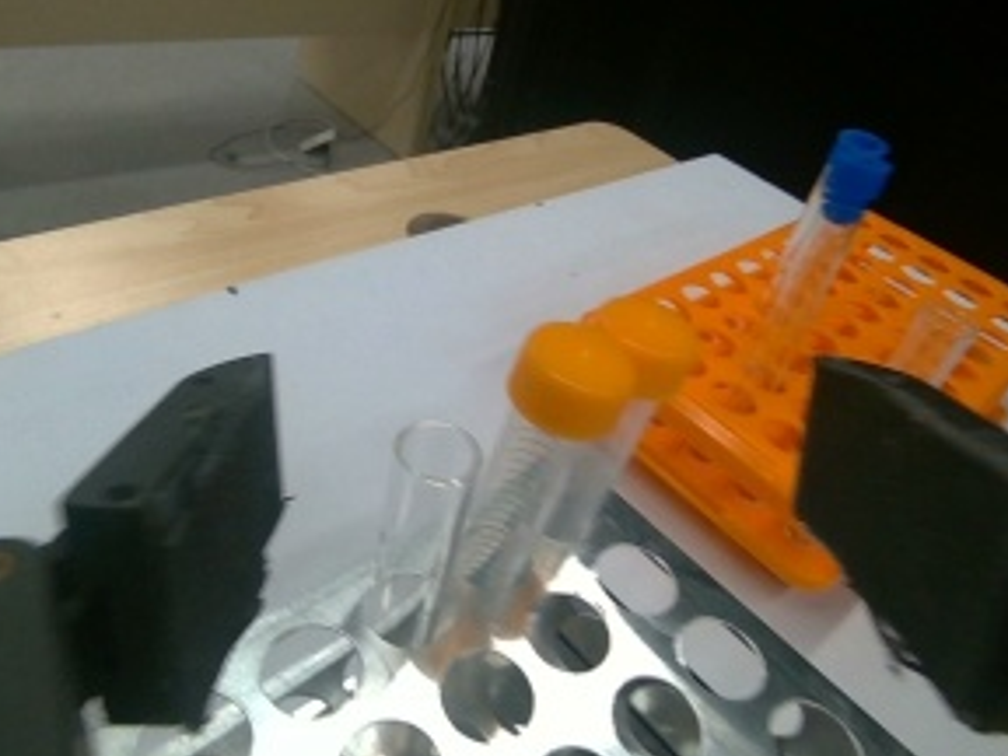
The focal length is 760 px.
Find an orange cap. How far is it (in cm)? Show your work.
Position in the image: (572, 383)
Edges: (520, 354), (620, 404)
Apparent span = sqrt((620 - 520)**2 + (404 - 354)**2) = 112 px
Real span ~ 1.9 cm
Depth = focal length * real span / apparent span = 760 * 1.9 / 112 = 12.9 cm
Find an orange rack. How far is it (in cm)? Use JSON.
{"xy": [722, 442], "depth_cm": 25.5}
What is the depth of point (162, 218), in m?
0.400
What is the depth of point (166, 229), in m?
0.393
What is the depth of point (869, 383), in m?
0.087
